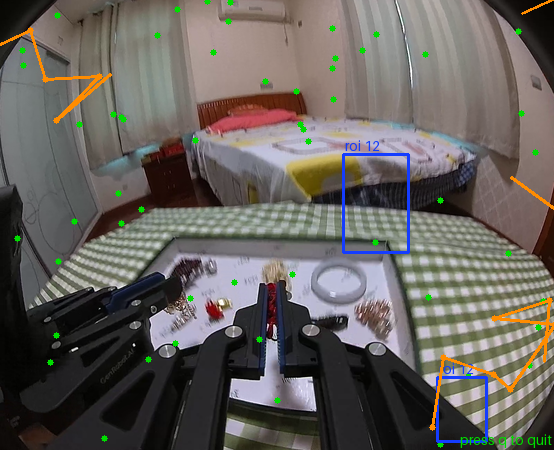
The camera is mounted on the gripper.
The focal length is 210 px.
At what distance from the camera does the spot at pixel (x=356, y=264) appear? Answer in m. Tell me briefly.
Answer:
It's about 0.26m away.
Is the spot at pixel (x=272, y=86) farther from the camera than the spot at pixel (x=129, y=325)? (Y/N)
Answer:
Y
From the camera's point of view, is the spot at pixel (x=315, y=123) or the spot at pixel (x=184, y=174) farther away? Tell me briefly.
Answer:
The spot at pixel (x=184, y=174) is further away.
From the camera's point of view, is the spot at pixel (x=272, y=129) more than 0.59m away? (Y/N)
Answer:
Y
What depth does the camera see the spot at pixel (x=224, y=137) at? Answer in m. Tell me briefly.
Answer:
It's 1.41m away.
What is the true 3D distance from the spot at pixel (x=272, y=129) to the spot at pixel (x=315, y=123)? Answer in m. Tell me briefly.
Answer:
It comes to 0.45m.
